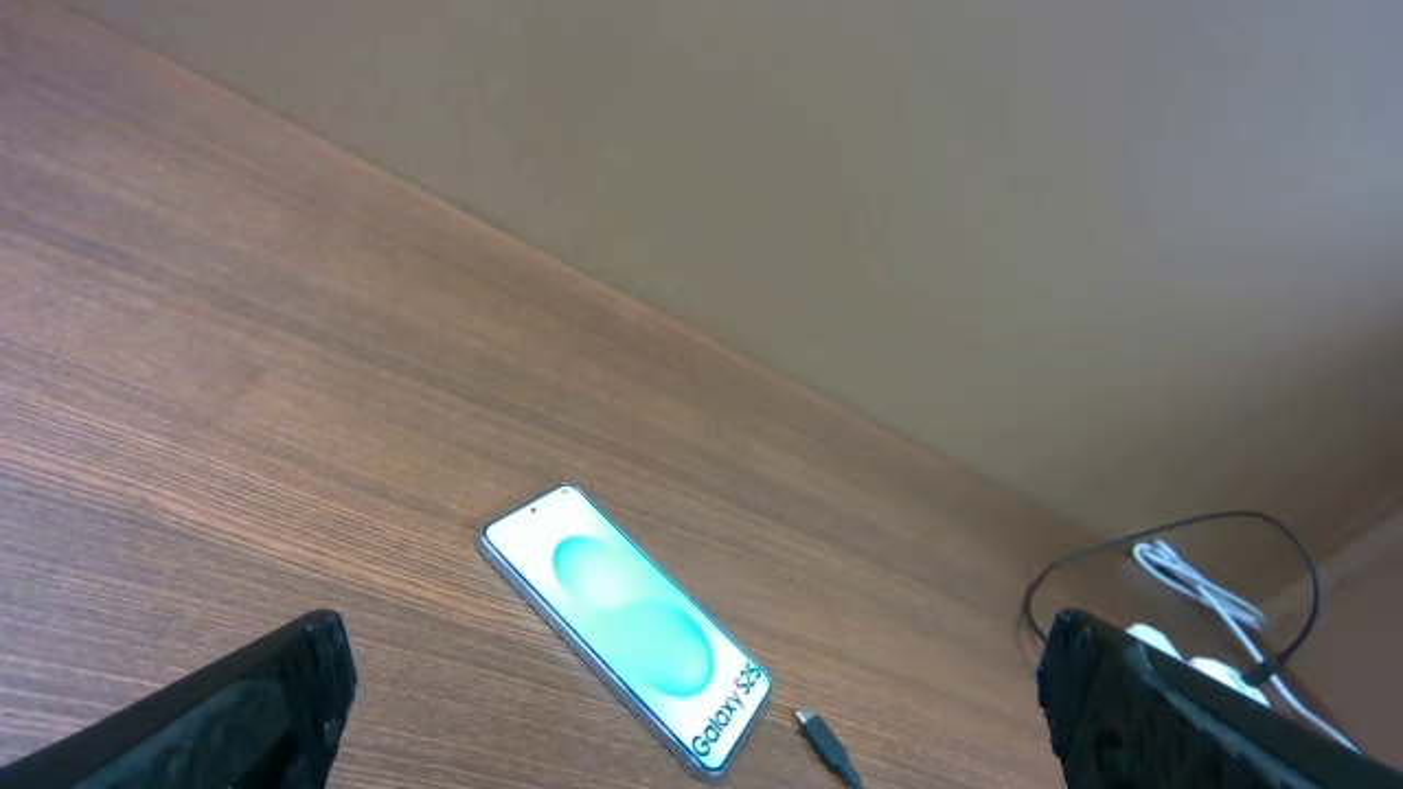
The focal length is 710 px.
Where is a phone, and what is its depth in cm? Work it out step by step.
Position in the image: (674, 667)
Endpoints: (521, 507), (743, 737)
Size in pixels = sqrt((743 - 521)^2 + (737 - 507)^2) = 320 px
Actual size ≈ 14.3 cm
Depth = focal length * actual size / size in pixels = 710 * 14.3 / 320 = 31.7 cm
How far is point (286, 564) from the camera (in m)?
0.258
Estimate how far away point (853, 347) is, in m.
0.668
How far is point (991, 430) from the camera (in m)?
0.735
